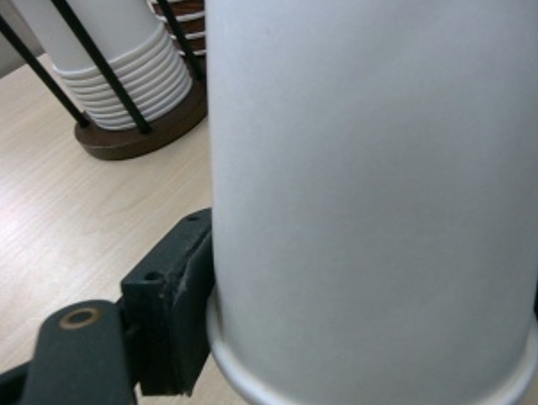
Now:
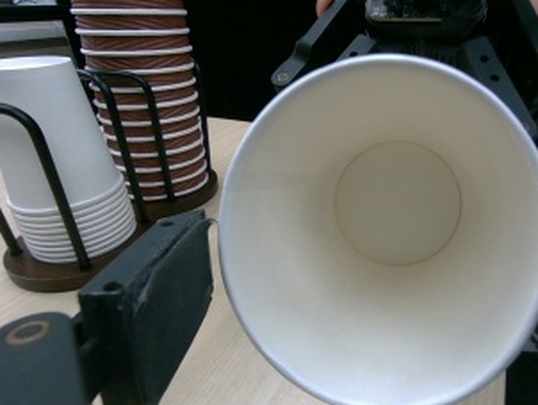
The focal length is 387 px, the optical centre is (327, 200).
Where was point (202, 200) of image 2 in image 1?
hidden
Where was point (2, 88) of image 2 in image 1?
out of view
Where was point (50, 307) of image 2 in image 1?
[120, 175]
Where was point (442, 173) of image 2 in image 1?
out of view
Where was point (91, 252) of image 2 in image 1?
[148, 115]
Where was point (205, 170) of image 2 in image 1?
hidden
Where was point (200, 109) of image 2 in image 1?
out of view
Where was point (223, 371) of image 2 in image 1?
hidden
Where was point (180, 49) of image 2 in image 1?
out of view
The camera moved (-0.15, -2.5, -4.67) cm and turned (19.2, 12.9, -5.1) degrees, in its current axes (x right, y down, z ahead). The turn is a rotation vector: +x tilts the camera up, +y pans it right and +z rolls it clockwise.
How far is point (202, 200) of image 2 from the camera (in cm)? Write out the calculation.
In image 1: hidden, so can't triangulate
Estimated depth: about 36.7 cm
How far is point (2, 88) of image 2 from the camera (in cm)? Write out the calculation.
In image 1: out of view, so can't triangulate
Estimated depth: about 22.1 cm
